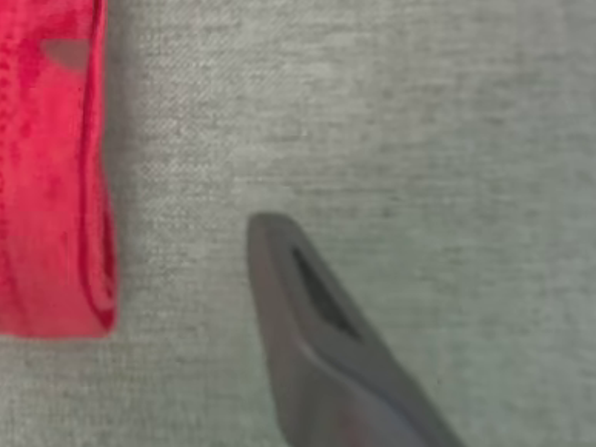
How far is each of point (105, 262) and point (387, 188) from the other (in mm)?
49

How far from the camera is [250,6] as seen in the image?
0.437 ft

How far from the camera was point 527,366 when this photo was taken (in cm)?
13.9

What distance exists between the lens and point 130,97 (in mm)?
131

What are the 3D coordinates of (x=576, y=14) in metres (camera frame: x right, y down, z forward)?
(0.045, -0.035, 0.139)

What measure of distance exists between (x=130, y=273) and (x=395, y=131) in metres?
0.051

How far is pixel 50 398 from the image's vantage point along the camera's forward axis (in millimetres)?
132

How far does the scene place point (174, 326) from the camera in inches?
5.25

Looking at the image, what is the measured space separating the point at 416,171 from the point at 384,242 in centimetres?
1.3

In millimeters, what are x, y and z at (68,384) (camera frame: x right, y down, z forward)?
(-40, 29, 132)

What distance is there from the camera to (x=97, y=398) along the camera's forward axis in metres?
0.133

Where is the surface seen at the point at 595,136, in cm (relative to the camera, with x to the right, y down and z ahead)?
(4.7, -1.5, 14.0)

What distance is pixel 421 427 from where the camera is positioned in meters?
0.079

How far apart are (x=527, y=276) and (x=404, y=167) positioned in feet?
0.087

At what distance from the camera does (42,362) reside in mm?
132

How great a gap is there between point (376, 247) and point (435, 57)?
3.3 centimetres

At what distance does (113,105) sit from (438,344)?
68 mm

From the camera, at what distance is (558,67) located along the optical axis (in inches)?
5.47
